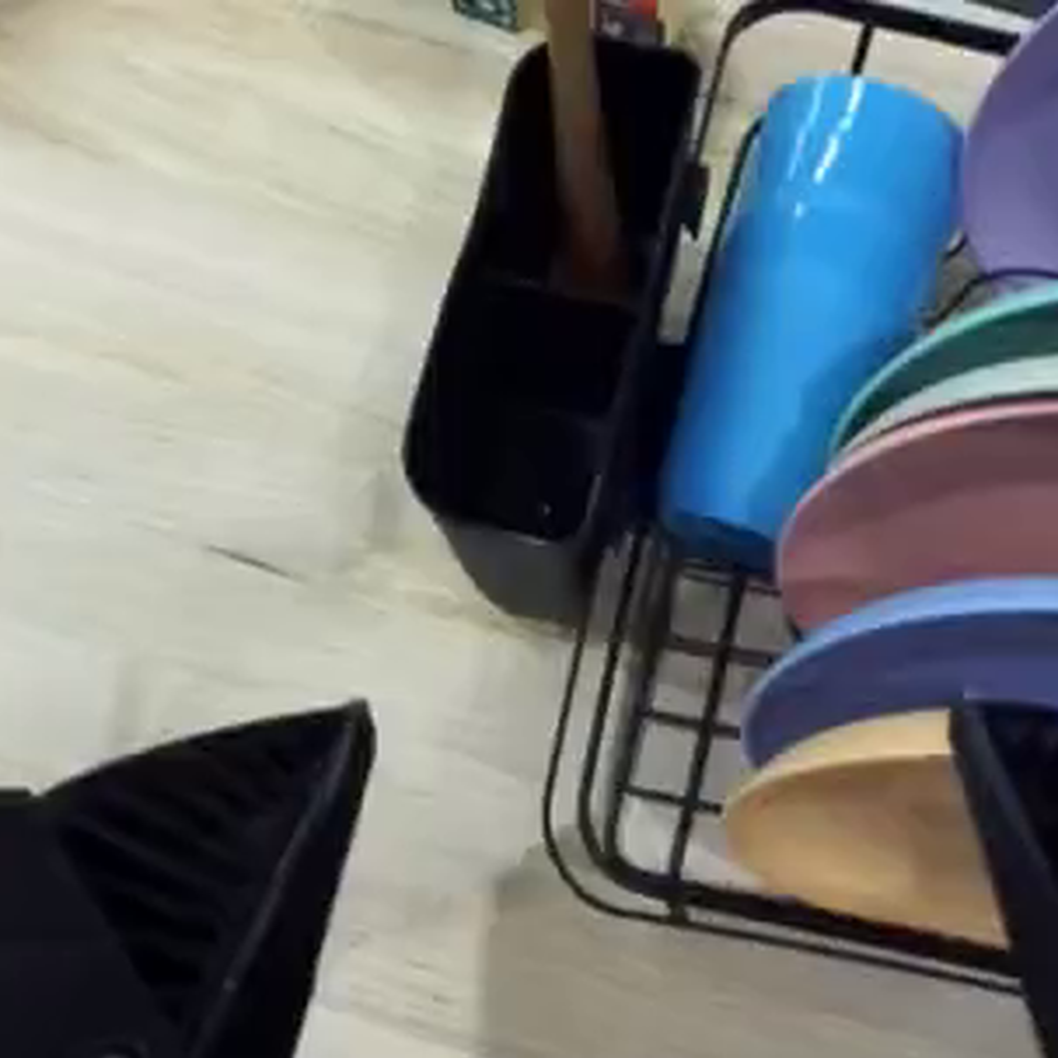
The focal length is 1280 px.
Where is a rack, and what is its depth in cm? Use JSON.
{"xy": [679, 640], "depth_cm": 45.2}
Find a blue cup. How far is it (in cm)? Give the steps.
Position in the image: (843, 221)
Edges: (728, 561), (886, 87)
Size in pixels = sqrt((886 - 728)^2 + (561 - 87)^2) = 500 px
True size: about 15.8 cm
Depth = focal length * true size / size in pixels = 1280 * 15.8 / 500 = 40.4 cm
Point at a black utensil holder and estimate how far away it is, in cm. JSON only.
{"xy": [539, 434], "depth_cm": 45.3}
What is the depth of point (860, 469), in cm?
35.1
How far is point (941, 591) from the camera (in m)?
0.31
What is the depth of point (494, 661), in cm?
45.1
